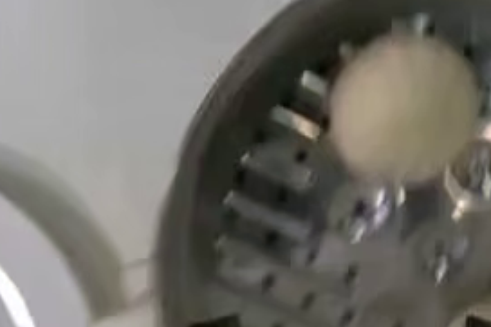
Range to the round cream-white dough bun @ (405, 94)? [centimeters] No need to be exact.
Around 27 centimeters

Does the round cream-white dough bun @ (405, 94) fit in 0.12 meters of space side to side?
Yes

